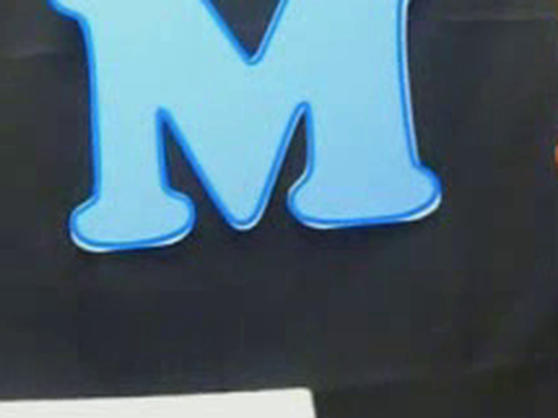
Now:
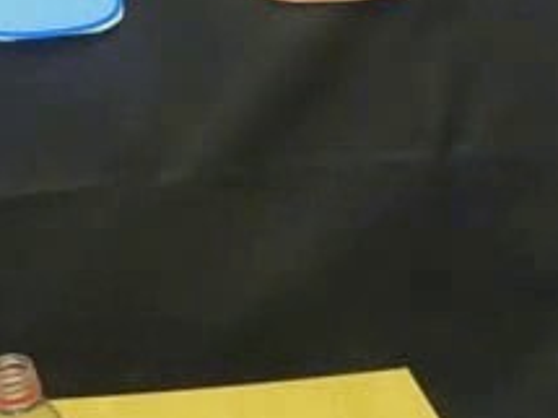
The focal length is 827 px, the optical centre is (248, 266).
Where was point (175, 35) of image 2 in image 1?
[487, 218]
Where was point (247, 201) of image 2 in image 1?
out of view
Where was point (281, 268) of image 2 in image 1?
out of view
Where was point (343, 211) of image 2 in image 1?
out of view
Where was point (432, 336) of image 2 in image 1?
out of view
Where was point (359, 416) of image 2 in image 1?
out of view
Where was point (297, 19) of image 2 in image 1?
out of view
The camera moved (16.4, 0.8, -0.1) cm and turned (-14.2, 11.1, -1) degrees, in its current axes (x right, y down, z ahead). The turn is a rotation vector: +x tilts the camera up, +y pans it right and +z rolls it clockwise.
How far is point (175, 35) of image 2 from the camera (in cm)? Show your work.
In image 1: (487, 218)
Lens distortion: too large to triangulate
Depth ~ 76.2 cm
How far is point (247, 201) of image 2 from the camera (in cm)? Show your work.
In image 1: out of view, so can't triangulate
Depth ~ 83.1 cm
